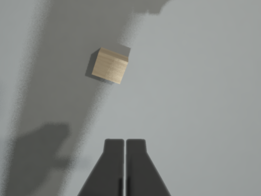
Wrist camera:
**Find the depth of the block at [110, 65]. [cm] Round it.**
20

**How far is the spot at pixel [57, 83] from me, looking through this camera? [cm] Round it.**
23

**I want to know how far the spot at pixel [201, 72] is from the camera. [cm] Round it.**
22

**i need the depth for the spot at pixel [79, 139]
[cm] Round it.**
26

